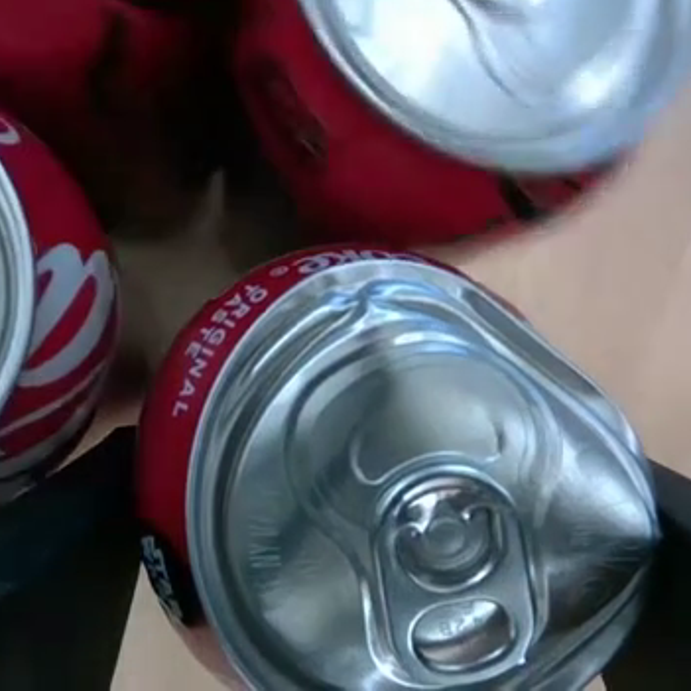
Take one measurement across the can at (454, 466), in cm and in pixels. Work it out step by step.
Physical span ~ 5.7 cm
Endpoints: (138, 466), (648, 466)
Apparent span = 648 - 138 = 510 px
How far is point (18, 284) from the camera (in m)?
0.069
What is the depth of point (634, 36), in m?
0.073
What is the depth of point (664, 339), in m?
0.364
